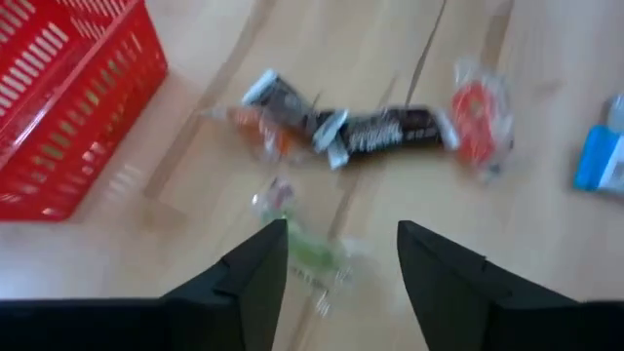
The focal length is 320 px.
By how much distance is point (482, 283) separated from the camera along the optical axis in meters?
0.064

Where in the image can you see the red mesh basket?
[59, 97]

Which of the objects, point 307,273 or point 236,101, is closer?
point 307,273

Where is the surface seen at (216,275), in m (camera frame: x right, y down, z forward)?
(-0.021, 0.020, 0.067)

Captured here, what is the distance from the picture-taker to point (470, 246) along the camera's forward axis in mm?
160

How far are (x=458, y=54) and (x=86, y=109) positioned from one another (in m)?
0.224

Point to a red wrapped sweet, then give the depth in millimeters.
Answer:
(480, 115), 174 millimeters

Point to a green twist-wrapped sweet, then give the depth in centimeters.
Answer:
(311, 255), 16.5 centimeters

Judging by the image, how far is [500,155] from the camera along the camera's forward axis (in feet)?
0.553

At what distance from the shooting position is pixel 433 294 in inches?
3.15

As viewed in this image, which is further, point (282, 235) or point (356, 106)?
point (356, 106)

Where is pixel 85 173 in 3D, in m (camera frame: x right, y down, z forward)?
(-0.134, -0.003, 0.183)

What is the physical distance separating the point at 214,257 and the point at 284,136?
0.253ft

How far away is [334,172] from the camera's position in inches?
7.18

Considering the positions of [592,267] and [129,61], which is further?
[129,61]

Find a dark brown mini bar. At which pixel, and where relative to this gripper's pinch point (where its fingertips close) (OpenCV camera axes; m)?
(391,127), offset (0.032, -0.047, 0.064)

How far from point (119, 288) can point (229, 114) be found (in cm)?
11.5

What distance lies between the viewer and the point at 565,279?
150 millimetres

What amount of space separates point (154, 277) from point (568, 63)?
0.904ft

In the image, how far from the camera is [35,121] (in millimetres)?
146

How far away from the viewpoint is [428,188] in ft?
0.568
